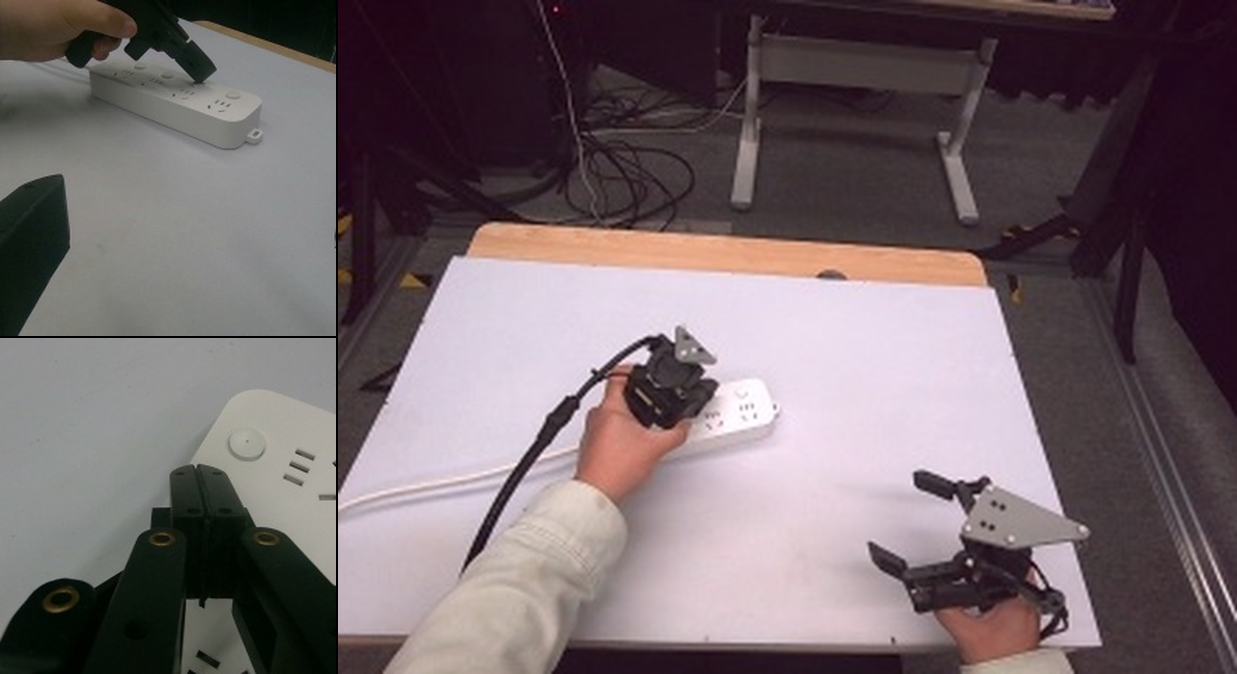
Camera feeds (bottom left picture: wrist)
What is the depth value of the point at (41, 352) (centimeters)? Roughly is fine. Maybe 21 centimeters.
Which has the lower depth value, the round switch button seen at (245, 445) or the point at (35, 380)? The round switch button seen at (245, 445), it seems.
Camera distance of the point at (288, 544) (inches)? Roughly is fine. Somewhere near 3 inches.
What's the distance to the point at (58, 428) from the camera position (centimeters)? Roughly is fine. Roughly 18 centimeters from the viewpoint.
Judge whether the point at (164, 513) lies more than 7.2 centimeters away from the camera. Yes.
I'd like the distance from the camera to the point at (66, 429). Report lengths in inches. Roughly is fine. Estimated at 7 inches.
